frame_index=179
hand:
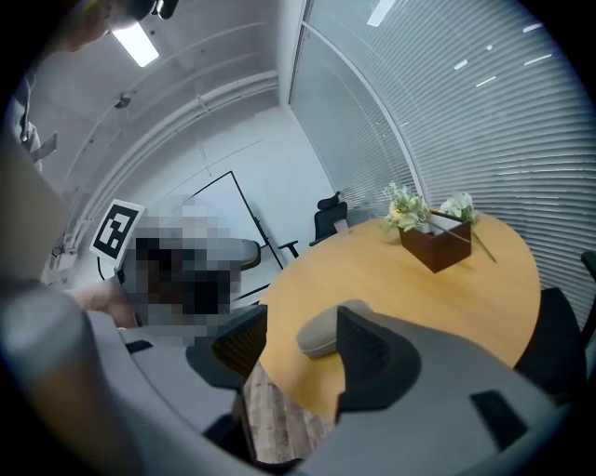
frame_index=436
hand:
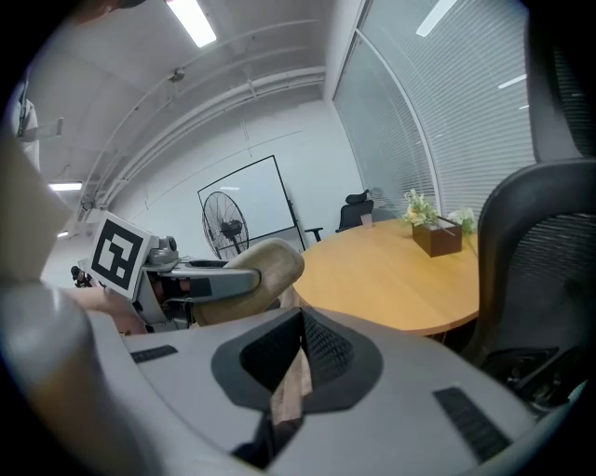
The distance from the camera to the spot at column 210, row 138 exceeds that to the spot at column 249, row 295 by 1.59 metres.
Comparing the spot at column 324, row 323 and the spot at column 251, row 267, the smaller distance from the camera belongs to the spot at column 324, row 323.
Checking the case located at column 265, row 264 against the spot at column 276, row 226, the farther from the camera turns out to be the spot at column 276, row 226.
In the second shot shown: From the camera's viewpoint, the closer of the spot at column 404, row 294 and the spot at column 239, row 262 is the spot at column 239, row 262.
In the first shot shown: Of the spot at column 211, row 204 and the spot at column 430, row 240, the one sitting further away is the spot at column 211, row 204.
